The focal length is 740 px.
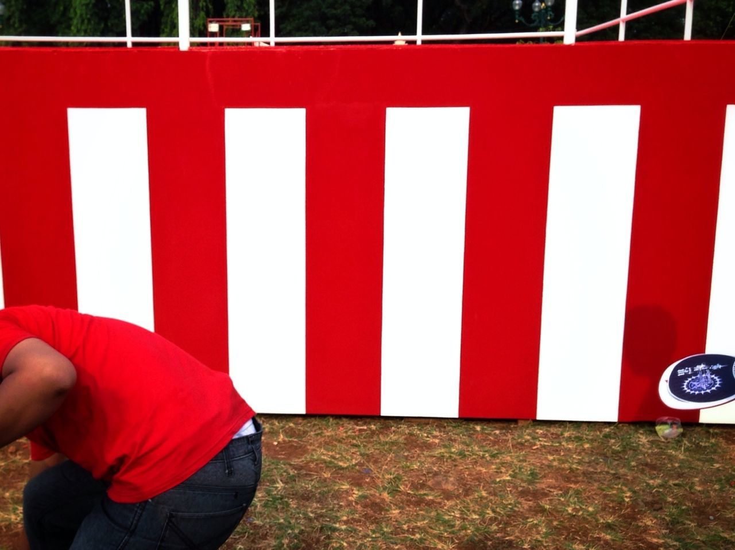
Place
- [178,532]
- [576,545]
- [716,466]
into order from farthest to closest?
[716,466] > [576,545] > [178,532]

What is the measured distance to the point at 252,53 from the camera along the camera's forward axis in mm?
3736

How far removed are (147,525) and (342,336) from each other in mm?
2421

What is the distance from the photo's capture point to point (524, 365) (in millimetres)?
3953

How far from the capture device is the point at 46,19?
22969 mm

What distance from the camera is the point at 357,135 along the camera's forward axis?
12.5ft

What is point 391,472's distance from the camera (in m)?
3.46

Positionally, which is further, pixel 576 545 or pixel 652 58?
pixel 652 58

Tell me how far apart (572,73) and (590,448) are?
6.22ft

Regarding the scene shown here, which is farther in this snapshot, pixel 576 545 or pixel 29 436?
pixel 576 545

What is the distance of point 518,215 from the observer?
383cm

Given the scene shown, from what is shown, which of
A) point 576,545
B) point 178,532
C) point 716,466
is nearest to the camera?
point 178,532

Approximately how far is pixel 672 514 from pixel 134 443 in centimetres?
241

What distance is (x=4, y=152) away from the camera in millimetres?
3865

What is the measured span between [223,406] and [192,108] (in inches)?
96.4

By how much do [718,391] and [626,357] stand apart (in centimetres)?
108

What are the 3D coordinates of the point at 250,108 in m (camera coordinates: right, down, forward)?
(-0.60, -0.86, 3.81)

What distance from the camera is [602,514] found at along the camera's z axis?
308 cm

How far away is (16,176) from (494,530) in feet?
9.74

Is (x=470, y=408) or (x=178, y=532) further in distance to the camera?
(x=470, y=408)

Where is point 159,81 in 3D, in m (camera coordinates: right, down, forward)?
(-1.07, -1.00, 3.79)

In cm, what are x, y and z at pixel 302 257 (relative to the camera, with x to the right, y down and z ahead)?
(-35, -10, 394)

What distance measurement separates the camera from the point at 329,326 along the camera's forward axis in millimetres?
3988
